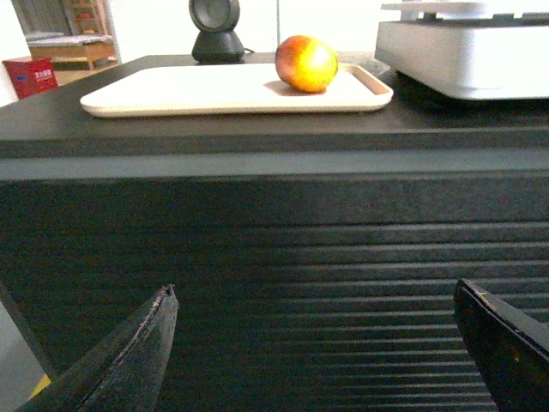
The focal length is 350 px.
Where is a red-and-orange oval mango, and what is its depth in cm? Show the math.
Pixel: (306, 63)
Opposite edges: (291, 87), (320, 39)
Size in the image = √((320 - 291)² + (87 - 39)²) = 56 px
Physical size ≈ 5.7 cm
Distance = focal length · physical size / size in the image = 350 · 5.7 / 56 = 35.6 cm
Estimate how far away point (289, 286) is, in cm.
33.9
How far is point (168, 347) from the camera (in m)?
0.09
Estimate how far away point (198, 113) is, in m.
0.33
